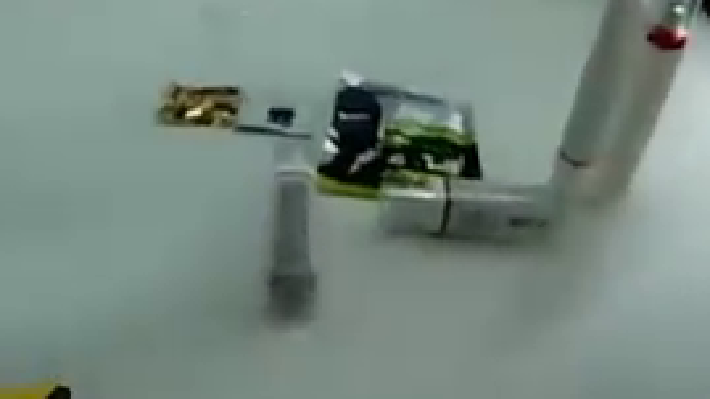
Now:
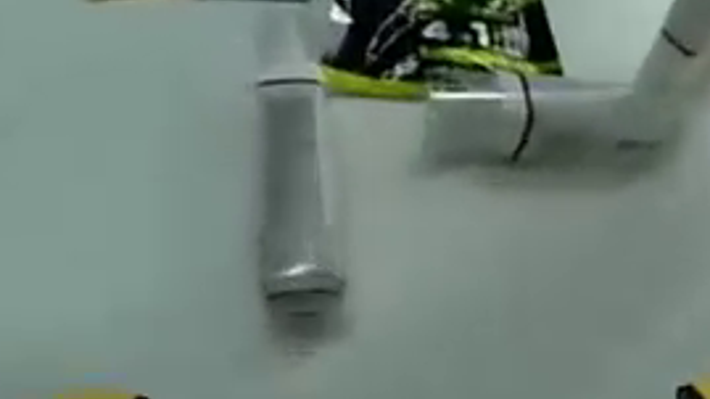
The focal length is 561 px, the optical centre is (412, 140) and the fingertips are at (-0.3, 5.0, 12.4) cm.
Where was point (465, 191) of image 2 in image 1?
[408, 253]
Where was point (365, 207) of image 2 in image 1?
[337, 262]
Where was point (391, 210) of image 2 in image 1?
[356, 264]
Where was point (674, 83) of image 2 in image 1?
[572, 189]
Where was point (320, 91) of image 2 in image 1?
[312, 183]
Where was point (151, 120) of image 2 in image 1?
[200, 198]
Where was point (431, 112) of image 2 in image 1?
[384, 202]
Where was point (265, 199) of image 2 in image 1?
[271, 248]
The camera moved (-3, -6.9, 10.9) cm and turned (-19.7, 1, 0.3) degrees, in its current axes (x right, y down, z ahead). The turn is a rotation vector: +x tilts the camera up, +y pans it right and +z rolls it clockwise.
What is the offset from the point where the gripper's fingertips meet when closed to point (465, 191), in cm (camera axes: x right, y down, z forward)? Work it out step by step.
In image 1: (408, 253)
Lens distortion: small
Without the rotation = (408, 253) rotated by (19.7, -1, -0.3) degrees = (398, 58)
Parallax in y = 58 - 191 = -133 px
Pixels from centre = 58 - 140 = -82 px
Depth = (focal length × move down - pixels from centre × move ahead) / parallax = (561 × (-6.9) - (-82) × 10.9) / (-133) = (-3870.9 - (-893.8)) / (-133) = -2977.1 / (-133) = 22.4 cm
Right of the camera = (x - centre x) × depth / focal length = (465 - 412) × 22.4 / 561 = 2.1 cm
Down from the camera = (y - centre y) × depth / focal length = (191 - 140) × 22.4 / 561 = 2.0 cm
Offset = (right, down, depth) - fingertips = (2.1, 2.0, 22.4) - (-0.3, 5.0, 12.4) = (2.4, -3.0, 10.0) cm
Would the fingertips close on that exact spot? no
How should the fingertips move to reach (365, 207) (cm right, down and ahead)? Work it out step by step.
In image 1: (337, 262)
Lens distortion: small
Without the rotation = (337, 262) rotated by (19.7, -1, -0.3) degrees = (328, 67)
Parallax in y = 67 - 207 = -140 px
Pixels from centre = 67 - 140 = -73 px
Depth = (focal length × move down - pixels from centre × move ahead) / parallax = (561 × (-6.9) - (-73) × 10.9) / (-140) = (-3870.9 - (-795.7)) / (-140) = -3075.2 / (-140) = 22.0 cm
Right of the camera = (x - centre x) × depth / focal length = (365 - 412) × 22.0 / 561 = -1.8 cm
Down from the camera = (y - centre y) × depth / focal length = (207 - 140) × 22.0 / 561 = 2.6 cm
Offset = (right, down, depth) - fingertips = (-1.8, 2.6, 22.0) - (-0.3, 5.0, 12.4) = (-1.5, -2.4, 9.6) cm
Would the fingertips close on that exact spot? no
